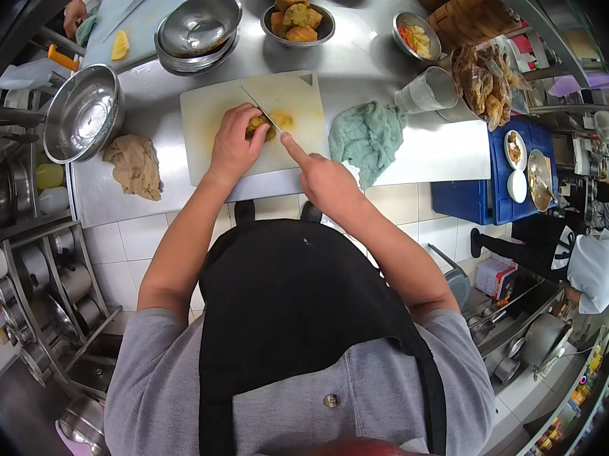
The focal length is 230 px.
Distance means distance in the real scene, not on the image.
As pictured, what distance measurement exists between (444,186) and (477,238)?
705 mm

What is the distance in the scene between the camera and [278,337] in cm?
19.3

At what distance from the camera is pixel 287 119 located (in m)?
0.43

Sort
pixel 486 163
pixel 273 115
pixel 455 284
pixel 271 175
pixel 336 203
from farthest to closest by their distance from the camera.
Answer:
pixel 455 284 > pixel 486 163 > pixel 271 175 > pixel 273 115 > pixel 336 203

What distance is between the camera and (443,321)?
269mm

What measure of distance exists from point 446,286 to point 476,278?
2.00 meters

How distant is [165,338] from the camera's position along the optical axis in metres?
0.19

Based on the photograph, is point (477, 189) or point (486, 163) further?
point (477, 189)

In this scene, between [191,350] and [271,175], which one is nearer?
[191,350]

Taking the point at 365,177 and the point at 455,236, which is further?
the point at 455,236

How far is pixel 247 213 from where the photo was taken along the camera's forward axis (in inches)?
48.51

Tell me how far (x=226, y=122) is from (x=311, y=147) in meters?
0.17

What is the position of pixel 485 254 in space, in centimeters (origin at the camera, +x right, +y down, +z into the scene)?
(170.2, 25.6, 170.4)

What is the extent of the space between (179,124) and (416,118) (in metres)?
0.54

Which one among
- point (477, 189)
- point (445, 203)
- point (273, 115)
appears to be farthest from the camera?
point (445, 203)

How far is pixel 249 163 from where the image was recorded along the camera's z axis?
0.39 metres

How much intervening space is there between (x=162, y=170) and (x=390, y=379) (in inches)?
20.72

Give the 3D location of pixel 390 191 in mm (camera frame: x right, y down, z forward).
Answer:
(561, -234, 1446)

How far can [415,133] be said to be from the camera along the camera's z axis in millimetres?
583

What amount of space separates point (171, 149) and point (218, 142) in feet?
0.43

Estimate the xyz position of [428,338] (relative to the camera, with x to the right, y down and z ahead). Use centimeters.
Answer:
(15.9, 14.1, 24.3)

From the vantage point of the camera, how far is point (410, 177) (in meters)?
0.59

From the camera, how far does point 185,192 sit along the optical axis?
43.7 cm
